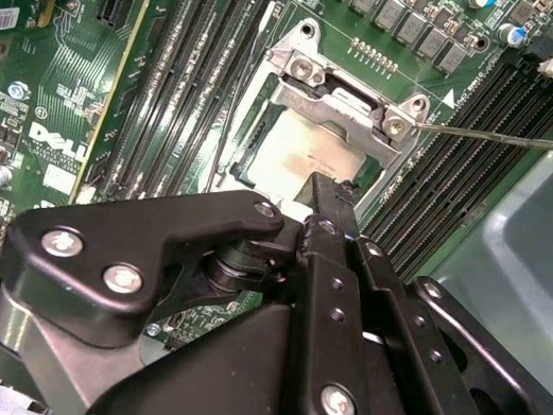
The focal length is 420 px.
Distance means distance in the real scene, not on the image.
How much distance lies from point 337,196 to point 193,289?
7.2 centimetres

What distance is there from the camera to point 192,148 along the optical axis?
19.0 centimetres

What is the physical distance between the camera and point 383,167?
17.7 cm

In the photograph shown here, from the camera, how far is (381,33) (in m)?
0.166

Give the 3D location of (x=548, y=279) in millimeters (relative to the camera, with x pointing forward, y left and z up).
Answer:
(159, -107, -28)

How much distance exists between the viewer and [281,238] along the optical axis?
119 mm

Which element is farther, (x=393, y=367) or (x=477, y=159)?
(x=477, y=159)

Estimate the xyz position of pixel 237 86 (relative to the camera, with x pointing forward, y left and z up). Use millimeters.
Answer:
(177, 16, 50)

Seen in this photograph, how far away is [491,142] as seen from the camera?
0.181 metres

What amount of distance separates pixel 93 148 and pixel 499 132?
16.6cm

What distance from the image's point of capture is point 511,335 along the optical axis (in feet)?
0.515

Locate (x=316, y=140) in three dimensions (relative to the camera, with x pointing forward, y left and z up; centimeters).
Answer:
(18.0, -1.7, 2.8)

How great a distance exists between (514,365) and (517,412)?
0.014 meters

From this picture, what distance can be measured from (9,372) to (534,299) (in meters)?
0.170

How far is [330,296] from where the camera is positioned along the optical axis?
0.087 m

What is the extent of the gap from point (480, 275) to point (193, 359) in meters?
0.163

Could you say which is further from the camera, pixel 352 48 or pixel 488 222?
pixel 488 222

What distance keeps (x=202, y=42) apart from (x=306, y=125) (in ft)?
0.173

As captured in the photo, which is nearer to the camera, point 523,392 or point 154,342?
point 523,392

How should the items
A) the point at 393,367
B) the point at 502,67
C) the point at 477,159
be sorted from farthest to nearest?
the point at 477,159 > the point at 502,67 > the point at 393,367

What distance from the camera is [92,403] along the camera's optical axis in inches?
2.27

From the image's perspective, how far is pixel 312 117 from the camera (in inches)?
6.68

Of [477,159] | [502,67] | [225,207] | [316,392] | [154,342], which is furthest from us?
[154,342]
